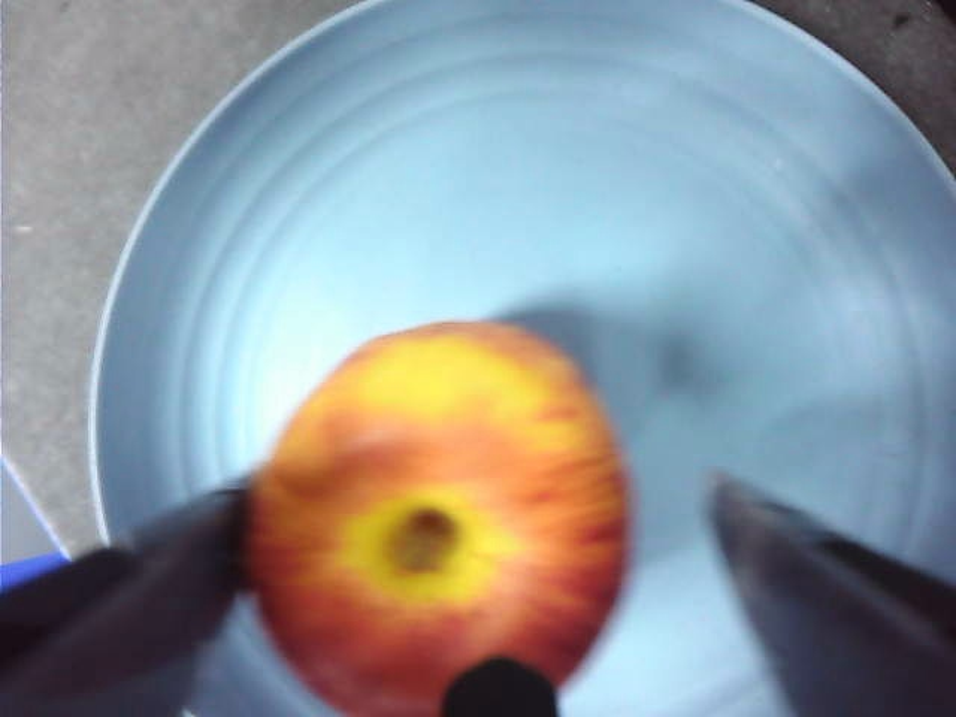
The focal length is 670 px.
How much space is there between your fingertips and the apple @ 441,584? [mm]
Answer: 35 mm
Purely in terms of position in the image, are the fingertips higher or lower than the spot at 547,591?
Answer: higher
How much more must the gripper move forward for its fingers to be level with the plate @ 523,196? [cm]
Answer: 5.0 cm
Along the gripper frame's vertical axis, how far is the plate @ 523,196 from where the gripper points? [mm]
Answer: up: 50 mm
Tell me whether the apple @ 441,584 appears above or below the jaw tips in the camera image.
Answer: below
